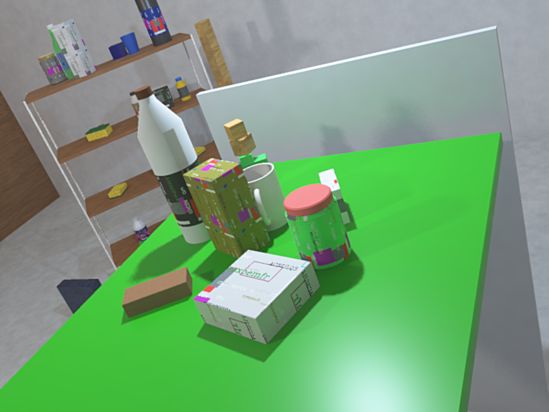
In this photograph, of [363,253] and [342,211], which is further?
[342,211]

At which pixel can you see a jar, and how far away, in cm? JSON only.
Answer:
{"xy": [317, 226], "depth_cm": 81.4}

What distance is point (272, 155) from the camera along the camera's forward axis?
140.1 centimetres

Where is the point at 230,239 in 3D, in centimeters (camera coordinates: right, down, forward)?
(-7.8, 5.8, 95.5)

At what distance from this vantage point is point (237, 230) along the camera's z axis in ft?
3.082

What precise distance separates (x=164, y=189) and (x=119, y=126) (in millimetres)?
1631

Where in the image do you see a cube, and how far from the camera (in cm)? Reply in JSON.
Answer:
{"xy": [243, 145], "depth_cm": 118.6}

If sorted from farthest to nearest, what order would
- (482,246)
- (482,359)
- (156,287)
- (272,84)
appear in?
(482,359) > (272,84) > (156,287) > (482,246)

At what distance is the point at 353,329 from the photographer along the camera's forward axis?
716mm

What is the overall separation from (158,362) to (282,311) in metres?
0.198

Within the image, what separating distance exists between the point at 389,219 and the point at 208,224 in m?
0.324

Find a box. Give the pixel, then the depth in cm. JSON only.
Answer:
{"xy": [227, 207], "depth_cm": 91.9}

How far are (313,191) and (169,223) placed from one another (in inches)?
18.73

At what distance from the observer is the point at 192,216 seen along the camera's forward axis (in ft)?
3.448

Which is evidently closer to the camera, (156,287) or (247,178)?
(156,287)

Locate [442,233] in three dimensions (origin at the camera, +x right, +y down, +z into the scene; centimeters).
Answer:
(25.9, 4.3, 83.8)

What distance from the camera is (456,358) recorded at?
2.026 ft

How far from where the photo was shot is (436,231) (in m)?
0.848

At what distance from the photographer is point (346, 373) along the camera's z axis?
2.142 feet

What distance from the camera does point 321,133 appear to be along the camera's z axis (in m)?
1.311
